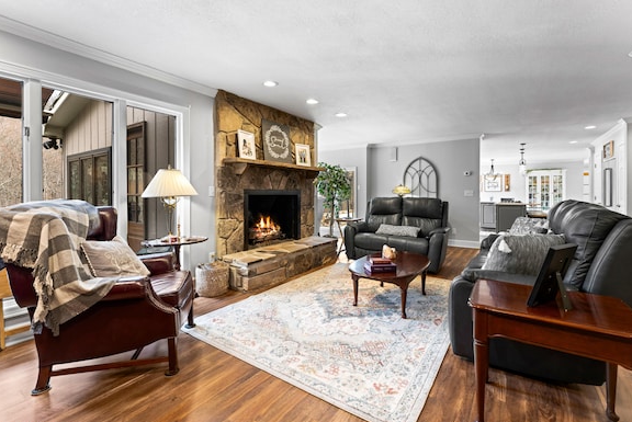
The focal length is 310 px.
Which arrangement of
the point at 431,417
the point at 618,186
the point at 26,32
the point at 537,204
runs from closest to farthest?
the point at 431,417, the point at 26,32, the point at 618,186, the point at 537,204

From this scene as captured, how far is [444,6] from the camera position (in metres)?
2.12

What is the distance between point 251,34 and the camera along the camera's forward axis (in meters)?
2.54

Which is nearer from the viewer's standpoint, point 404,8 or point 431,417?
point 431,417

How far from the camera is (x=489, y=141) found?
23.9ft

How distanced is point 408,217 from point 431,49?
9.68 ft

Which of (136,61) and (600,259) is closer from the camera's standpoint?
(600,259)

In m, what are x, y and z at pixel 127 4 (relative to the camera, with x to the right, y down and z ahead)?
(-1.27, -1.39, 2.17)

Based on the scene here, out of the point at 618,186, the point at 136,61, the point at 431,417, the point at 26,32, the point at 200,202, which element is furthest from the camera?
the point at 618,186

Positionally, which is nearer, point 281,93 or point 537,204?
point 281,93

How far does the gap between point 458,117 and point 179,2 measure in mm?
4413

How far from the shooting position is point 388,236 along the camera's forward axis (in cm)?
463

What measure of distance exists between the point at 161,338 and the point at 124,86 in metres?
2.53

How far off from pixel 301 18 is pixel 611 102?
4579 mm

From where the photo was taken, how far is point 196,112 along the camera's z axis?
3.78 m

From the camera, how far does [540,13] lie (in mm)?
2183

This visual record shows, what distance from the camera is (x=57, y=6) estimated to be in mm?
2202

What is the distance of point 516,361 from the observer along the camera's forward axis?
70.7 inches

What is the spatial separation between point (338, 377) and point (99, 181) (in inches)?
122

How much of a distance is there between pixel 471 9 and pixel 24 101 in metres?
3.47

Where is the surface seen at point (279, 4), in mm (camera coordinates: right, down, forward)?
(-246, -1391, 2145)

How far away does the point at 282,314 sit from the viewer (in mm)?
2848

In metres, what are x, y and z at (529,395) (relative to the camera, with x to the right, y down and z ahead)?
(1.17, 1.01, 1.67)
